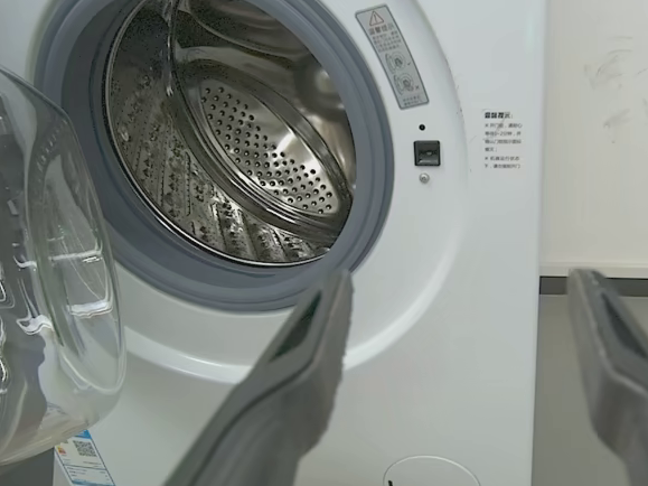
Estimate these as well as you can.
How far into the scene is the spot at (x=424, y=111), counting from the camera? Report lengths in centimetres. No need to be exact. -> 46
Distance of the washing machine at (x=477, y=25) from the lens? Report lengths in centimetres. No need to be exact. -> 40
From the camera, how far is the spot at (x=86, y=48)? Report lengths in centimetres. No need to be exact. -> 57
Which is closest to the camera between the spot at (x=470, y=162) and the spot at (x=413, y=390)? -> spot at (x=470, y=162)
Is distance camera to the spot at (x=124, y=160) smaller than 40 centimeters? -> No.
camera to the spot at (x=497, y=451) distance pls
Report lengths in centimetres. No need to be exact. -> 57
